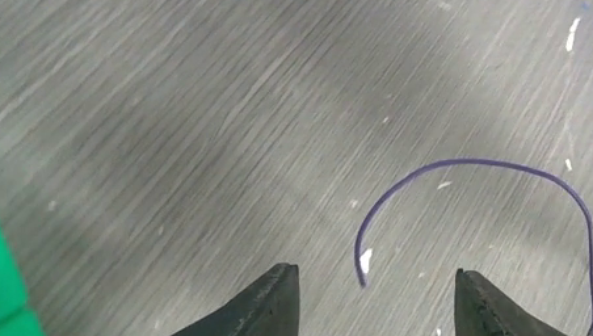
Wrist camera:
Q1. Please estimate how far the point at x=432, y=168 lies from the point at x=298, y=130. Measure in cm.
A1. My estimate is 8.2 cm.

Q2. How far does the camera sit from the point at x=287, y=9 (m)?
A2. Somewhere near 0.247 m.

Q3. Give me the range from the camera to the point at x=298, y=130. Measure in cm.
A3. That's 24.5 cm.

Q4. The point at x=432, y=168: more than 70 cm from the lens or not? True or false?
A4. False.

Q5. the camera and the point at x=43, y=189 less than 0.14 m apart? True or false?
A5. False.

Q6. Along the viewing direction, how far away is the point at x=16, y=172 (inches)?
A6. Somewhere near 7.4 in.

